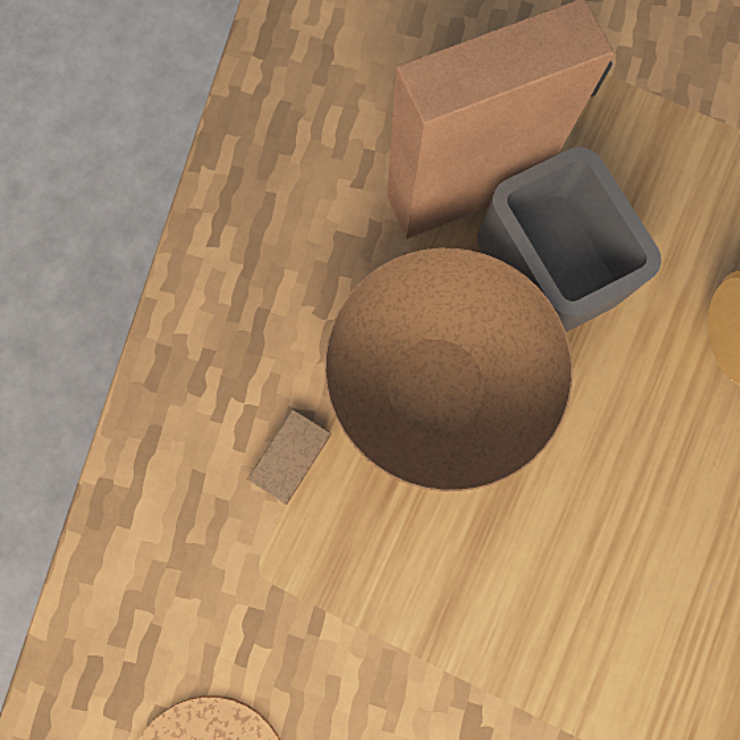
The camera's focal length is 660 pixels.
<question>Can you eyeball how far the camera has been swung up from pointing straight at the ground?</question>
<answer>About 11°.</answer>
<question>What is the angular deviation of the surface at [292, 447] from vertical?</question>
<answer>About 90°.</answer>
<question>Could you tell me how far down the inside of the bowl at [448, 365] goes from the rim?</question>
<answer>About 7 centimetres.</answer>
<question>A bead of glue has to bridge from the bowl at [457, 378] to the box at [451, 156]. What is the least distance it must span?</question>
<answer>About 4 centimetres.</answer>
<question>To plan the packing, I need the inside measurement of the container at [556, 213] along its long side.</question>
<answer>About 8 centimetres.</answer>
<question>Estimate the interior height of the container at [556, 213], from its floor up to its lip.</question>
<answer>About 5 centimetres.</answer>
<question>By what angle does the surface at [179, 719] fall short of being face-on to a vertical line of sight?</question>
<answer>About 0°.</answer>
